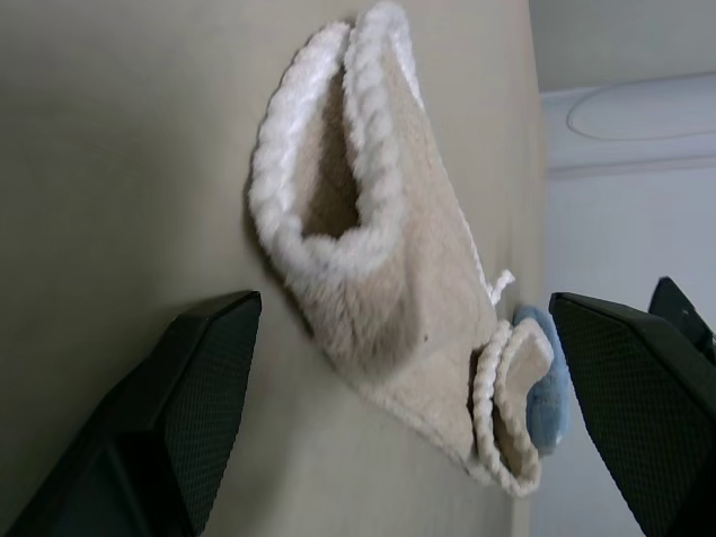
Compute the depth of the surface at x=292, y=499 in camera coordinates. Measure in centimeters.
11.1 centimeters
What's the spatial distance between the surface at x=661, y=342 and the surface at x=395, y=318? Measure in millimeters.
57 millimeters
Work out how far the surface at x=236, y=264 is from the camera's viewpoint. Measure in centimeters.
9.4 centimeters
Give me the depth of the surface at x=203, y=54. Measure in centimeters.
8.7 centimeters
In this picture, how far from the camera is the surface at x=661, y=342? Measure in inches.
2.8 inches
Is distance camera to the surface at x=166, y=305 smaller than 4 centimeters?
no
